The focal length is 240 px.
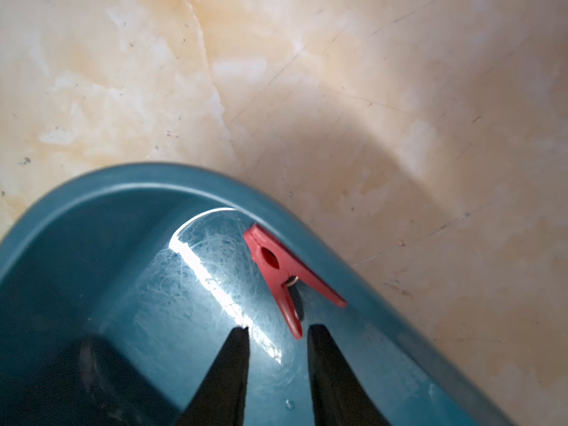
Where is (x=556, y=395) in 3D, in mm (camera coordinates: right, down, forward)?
(145, 91, 134)

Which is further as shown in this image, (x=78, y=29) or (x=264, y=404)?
(x=264, y=404)

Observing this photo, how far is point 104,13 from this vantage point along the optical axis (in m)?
0.106

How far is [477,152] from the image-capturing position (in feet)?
0.379

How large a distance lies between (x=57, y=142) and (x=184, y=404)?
0.147 meters

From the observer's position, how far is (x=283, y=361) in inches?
5.11

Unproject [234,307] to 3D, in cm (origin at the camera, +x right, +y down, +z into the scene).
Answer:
(-2.6, 4.6, 12.5)

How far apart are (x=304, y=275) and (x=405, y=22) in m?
0.114

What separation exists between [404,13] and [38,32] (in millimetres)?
170

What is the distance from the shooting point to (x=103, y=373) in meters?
0.127

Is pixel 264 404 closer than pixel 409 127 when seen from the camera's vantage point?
No

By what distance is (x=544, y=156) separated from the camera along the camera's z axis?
11.6cm

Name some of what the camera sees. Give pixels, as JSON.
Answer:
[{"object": "storage box", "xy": [87, 199]}]

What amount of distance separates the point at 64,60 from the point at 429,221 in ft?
0.629

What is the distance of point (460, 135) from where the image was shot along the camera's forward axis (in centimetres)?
11.4

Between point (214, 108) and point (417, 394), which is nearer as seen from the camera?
point (214, 108)

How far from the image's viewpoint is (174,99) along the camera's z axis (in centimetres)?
11.2

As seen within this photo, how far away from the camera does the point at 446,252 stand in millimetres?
123
